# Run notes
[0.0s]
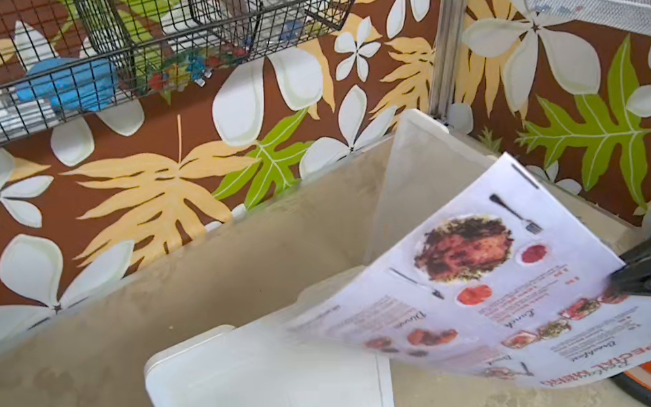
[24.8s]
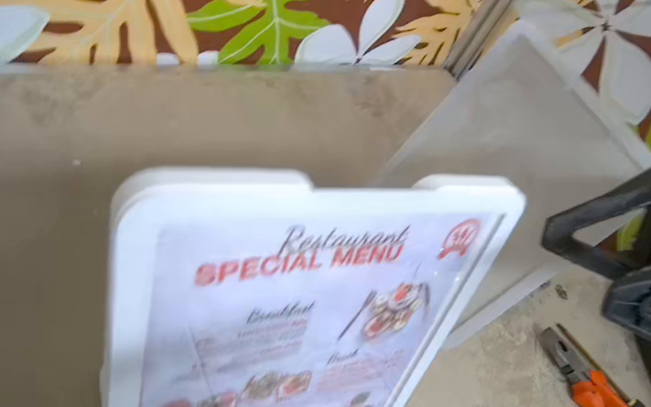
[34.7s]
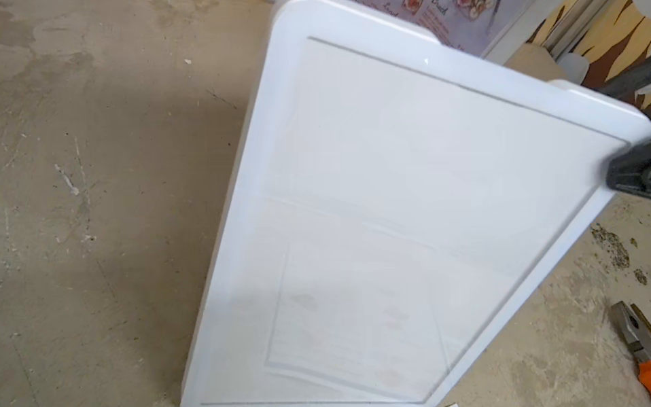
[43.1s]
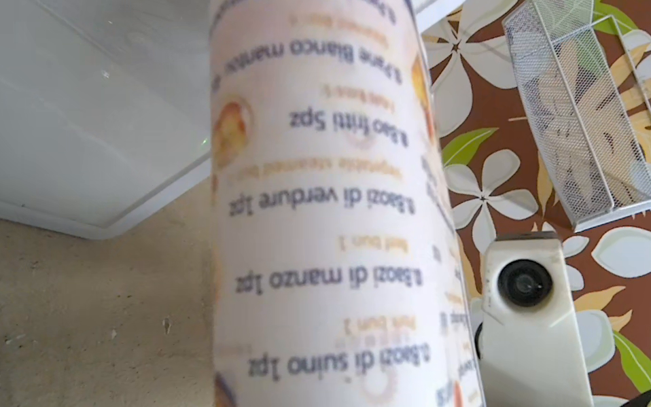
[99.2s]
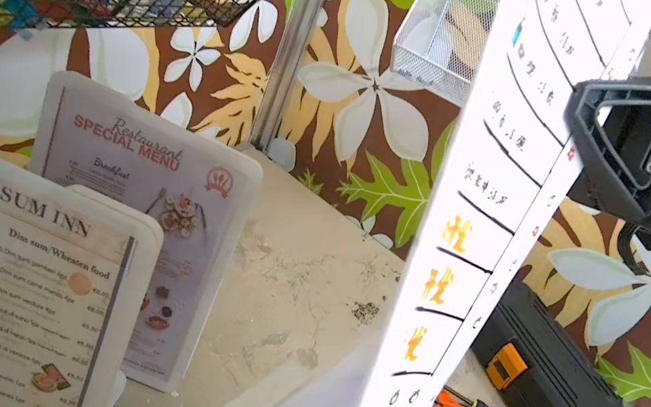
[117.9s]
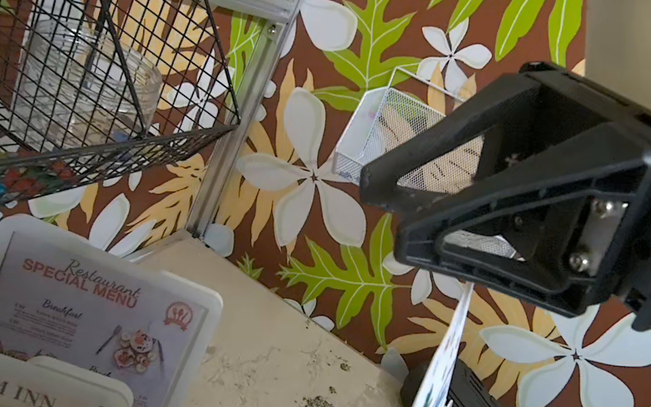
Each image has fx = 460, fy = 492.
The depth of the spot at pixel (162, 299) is 36.5 cm.
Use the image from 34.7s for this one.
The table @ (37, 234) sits 28.9 cm from the camera.
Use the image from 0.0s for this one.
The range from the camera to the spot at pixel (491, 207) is 17.1 cm.
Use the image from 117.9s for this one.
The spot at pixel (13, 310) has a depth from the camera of 35.5 cm.
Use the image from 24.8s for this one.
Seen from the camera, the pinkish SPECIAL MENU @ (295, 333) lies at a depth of 18.3 cm.
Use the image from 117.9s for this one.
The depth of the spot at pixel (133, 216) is 68.8 cm.
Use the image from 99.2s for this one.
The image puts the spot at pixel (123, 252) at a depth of 27.6 cm.
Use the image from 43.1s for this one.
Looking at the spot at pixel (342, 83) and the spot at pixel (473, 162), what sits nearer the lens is the spot at pixel (342, 83).
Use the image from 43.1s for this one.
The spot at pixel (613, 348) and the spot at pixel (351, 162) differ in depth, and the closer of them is the spot at pixel (351, 162).
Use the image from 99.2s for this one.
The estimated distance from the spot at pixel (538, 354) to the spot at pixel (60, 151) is 58.2 cm.
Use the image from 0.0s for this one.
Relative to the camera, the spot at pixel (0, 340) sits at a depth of 58.2 cm.
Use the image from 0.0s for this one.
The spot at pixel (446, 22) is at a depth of 82.7 cm.
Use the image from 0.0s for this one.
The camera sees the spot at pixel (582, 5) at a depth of 52.3 cm.
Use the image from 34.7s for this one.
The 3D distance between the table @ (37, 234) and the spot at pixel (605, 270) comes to 51.4 cm.
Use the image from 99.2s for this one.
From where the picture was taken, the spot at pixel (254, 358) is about 49.0 cm away.
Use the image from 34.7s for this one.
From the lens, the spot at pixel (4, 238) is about 28.1 cm away.
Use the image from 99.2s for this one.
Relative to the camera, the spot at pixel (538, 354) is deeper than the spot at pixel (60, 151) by 21.3 cm.
